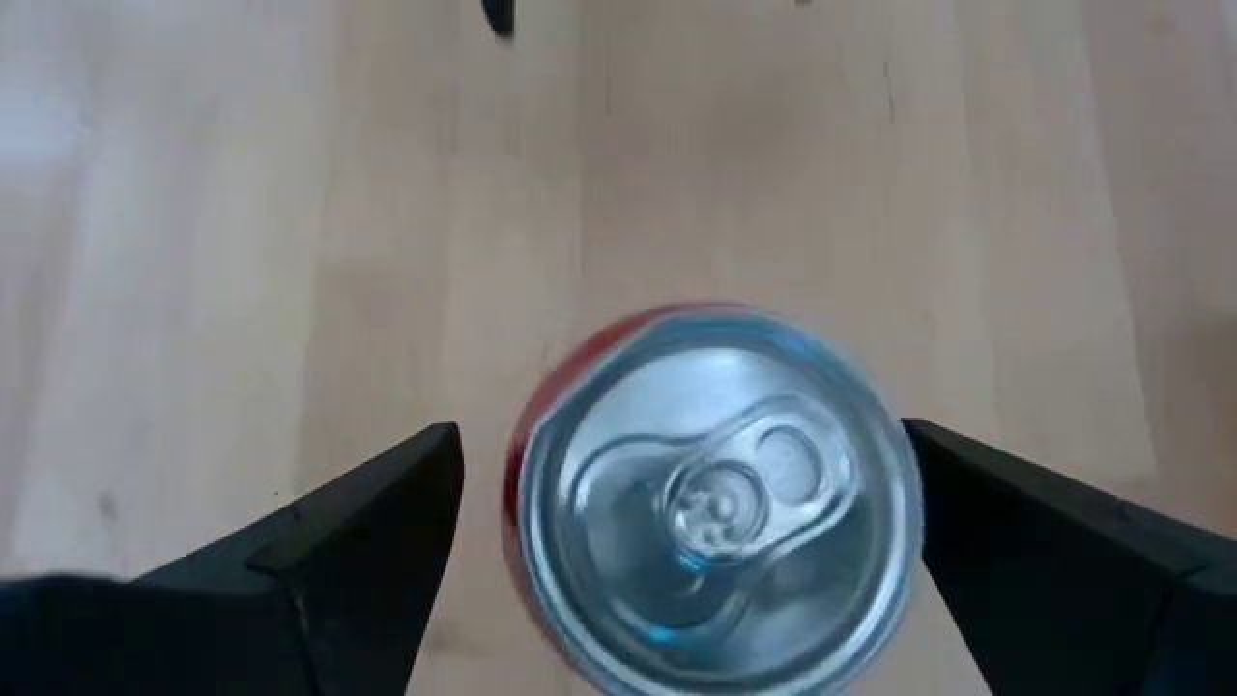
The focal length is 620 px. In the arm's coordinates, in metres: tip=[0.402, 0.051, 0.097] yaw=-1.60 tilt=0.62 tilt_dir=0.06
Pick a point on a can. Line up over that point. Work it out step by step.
Can: at (716, 495)
Going straight down, the gripper lands at: (677, 452)
Gap right in the image ≈ 0.004 m
Gap up in the image ≈ -0.008 m
Image right, in the arm's axes = (cos(yaw), sin(yaw)) = (cos(-1.60), sin(-1.60)) = (-0.029, -1.000)
Image up, in the arm's axes = (-sin(yaw), cos(yaw)) = (1.000, -0.029)
Move = gap right × image right + gap up × image up = 0.004 × (-0.029, -1.000) + (-0.008) × (1.000, -0.029) = (-0.008, -0.004) m
Goal = tip + move = (0.402, 0.051) + (-0.008, -0.004) = (0.394, 0.047) m
Length of the move = √((-0.008)² + (-0.004)²) = 0.009 m
Already lined up (within 0.02 m)? 0.009 < 0.02, so yes
